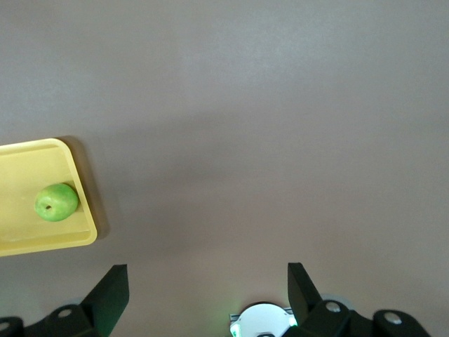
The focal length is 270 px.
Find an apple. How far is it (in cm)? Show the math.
Position in the image: (56, 202)
Edges: (44, 188), (68, 217)
Span in pixels = √((68 - 44)² + (217 - 188)²) = 38 px
Actual span ≈ 7.9 cm
Depth = focal length × actual span / span in pixels = 270 × 7.9 / 38 = 56.1 cm
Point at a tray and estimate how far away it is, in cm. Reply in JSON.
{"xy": [29, 176], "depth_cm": 62.3}
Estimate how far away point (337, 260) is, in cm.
68.9
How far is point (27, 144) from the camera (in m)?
0.57
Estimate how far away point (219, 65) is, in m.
0.55
